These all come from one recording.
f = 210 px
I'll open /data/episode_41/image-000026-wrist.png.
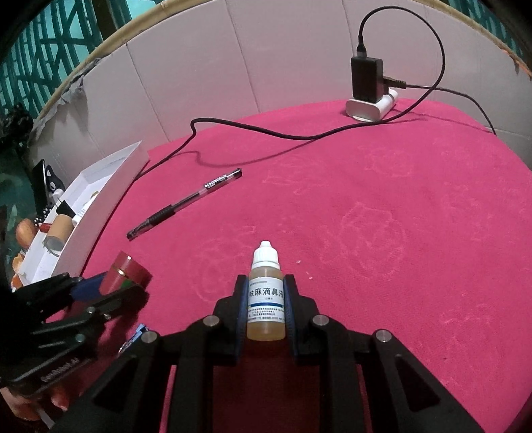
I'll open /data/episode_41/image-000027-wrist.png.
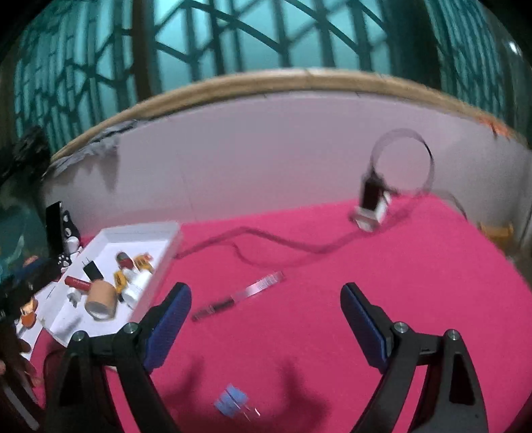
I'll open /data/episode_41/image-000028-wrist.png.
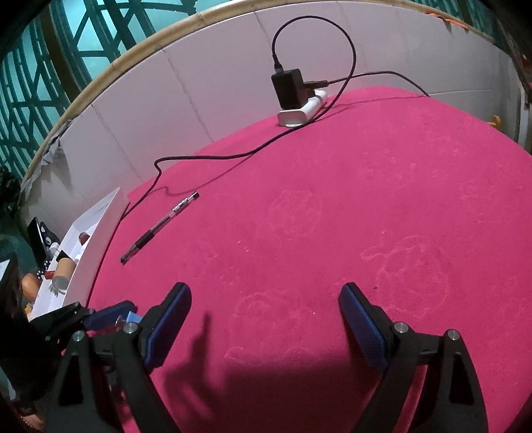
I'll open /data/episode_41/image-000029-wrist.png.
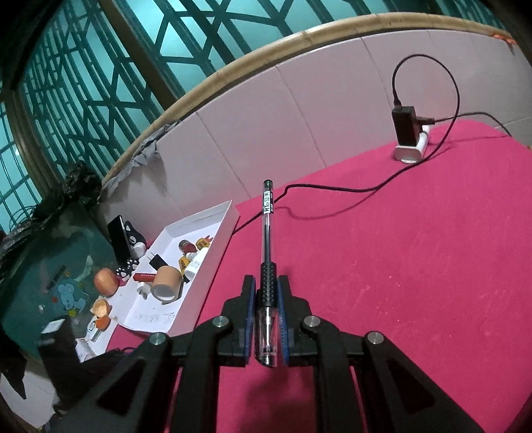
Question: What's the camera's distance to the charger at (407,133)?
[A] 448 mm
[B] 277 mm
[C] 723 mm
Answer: B

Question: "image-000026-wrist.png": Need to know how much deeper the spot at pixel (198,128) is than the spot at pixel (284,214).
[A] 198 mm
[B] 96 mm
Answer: A

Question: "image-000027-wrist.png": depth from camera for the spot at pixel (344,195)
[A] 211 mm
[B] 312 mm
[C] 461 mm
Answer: C

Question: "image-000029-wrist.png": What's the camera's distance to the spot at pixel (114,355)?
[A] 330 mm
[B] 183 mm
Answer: B

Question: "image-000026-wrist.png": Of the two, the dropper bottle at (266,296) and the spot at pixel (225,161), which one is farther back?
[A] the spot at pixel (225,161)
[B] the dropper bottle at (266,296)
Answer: A

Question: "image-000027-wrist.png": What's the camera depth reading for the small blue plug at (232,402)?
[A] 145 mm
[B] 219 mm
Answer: A

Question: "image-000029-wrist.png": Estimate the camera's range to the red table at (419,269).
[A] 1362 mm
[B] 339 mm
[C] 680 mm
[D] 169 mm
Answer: D

